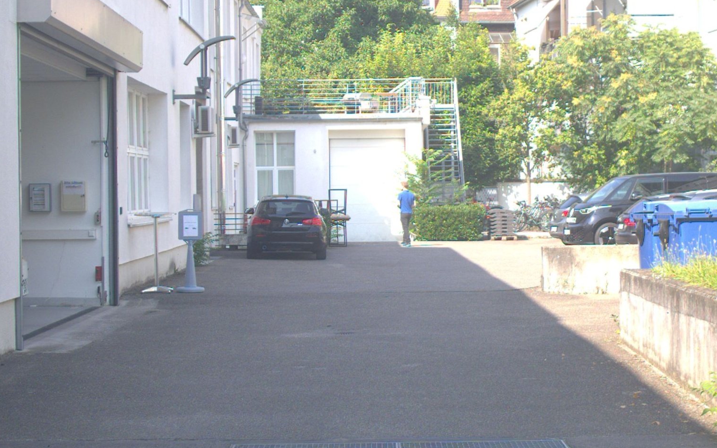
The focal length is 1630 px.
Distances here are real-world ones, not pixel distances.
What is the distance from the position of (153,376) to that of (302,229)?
2184cm

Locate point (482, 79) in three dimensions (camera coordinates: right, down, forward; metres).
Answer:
(4.81, -5.59, 63.18)

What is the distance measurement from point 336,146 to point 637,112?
38.5ft

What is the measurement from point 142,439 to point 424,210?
34.3 meters

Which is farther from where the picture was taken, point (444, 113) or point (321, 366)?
point (444, 113)

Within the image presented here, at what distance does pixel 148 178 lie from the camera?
26.3m

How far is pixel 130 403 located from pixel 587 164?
48466 mm

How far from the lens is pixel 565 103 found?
58.7 meters

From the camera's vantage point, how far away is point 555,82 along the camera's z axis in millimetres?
57241

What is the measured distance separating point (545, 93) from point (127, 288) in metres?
36.8

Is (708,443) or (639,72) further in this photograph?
(639,72)

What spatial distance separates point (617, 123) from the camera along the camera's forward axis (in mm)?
57404

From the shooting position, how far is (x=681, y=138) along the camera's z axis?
54.5 meters

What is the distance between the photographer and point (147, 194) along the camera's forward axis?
2625cm

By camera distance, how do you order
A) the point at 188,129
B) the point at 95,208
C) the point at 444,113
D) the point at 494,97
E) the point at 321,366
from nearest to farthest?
1. the point at 321,366
2. the point at 95,208
3. the point at 188,129
4. the point at 444,113
5. the point at 494,97

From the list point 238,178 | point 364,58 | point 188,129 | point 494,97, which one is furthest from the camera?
point 364,58

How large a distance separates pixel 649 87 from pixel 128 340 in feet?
137

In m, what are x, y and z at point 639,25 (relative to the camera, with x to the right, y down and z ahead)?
(10.08, -7.09, 58.41)

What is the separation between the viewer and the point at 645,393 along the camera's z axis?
40.5 ft

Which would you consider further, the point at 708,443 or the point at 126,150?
the point at 126,150

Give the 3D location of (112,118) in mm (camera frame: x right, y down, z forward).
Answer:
(-3342, -1427, 22091)

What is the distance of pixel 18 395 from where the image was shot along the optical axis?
12.6 metres

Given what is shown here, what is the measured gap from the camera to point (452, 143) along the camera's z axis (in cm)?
5790
